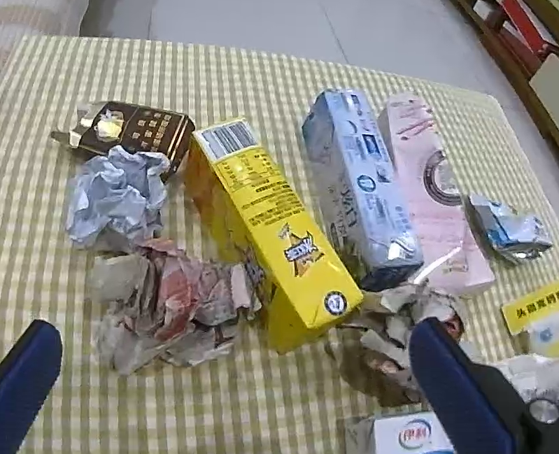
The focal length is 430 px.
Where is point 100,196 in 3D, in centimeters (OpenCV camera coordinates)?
(-8.8, -1.5, 20.0)

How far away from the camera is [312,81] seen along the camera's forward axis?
391 mm

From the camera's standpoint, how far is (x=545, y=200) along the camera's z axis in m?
0.408

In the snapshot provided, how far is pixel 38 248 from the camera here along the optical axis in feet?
0.764

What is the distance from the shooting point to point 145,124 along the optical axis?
0.897 ft

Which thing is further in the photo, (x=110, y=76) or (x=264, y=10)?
(x=264, y=10)

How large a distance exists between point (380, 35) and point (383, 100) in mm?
1158

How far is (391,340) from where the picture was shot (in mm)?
221

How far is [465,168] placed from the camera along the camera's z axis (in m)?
0.389

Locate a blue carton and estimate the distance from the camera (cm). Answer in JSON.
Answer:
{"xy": [359, 181], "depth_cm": 27.0}

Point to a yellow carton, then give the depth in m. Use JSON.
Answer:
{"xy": [276, 223], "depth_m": 0.221}

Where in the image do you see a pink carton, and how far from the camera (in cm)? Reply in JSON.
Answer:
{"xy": [433, 189], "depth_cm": 29.5}

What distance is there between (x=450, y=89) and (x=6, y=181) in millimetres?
459

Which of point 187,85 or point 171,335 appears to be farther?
point 187,85

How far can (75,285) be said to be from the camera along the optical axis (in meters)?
0.230

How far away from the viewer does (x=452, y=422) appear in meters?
0.085

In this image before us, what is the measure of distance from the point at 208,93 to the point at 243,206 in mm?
162

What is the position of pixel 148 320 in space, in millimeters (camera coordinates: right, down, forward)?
(-60, 44, 190)

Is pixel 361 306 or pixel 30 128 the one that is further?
pixel 30 128

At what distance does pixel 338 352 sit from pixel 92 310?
5.84 inches
